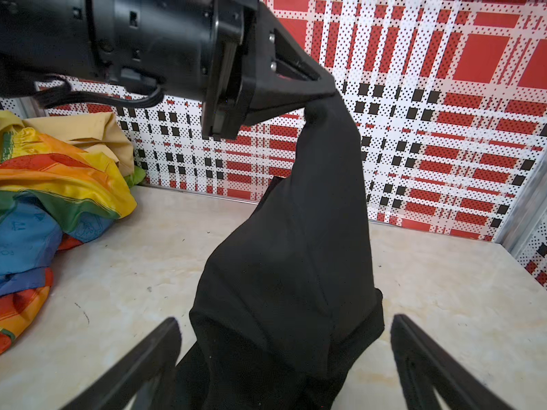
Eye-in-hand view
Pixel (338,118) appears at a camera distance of 17 centimetres.
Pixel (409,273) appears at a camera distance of 41 centimetres.
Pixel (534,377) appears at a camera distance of 27 centimetres.
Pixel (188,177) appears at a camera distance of 66 centimetres.
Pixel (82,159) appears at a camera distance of 45 centimetres.
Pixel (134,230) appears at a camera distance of 47 centimetres.
